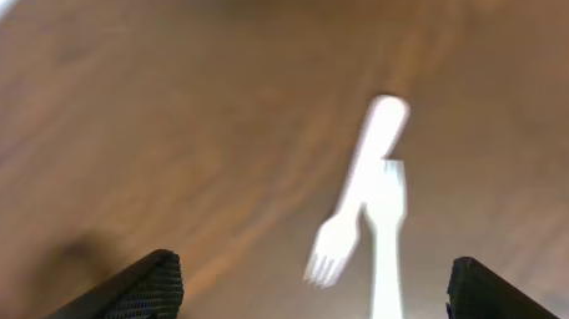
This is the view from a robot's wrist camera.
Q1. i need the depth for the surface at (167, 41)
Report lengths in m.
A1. Looks like 0.374m.

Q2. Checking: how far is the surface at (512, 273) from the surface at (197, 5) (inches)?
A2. About 13.6in, straight-line.

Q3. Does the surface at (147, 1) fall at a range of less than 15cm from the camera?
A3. No.

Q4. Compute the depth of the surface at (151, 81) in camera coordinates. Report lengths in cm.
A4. I'd estimate 37.7cm.

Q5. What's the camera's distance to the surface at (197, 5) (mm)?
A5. Close to 368mm.

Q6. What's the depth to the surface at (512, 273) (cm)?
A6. Maybe 29.9cm.

